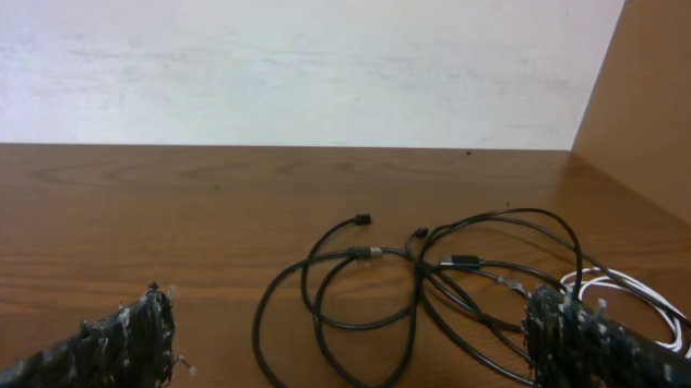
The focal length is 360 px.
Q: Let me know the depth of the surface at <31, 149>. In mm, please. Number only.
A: 529
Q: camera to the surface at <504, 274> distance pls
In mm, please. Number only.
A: 367
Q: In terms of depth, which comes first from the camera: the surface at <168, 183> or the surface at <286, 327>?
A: surface at <286, 327>
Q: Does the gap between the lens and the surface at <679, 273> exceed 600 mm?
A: no
